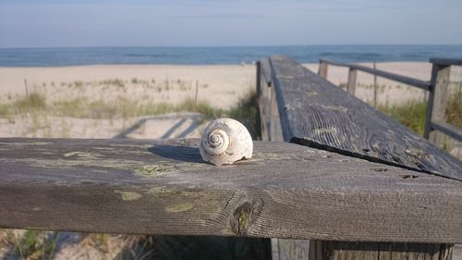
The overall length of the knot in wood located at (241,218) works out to 2.9 centimeters.
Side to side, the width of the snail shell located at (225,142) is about 4.9 centimeters.
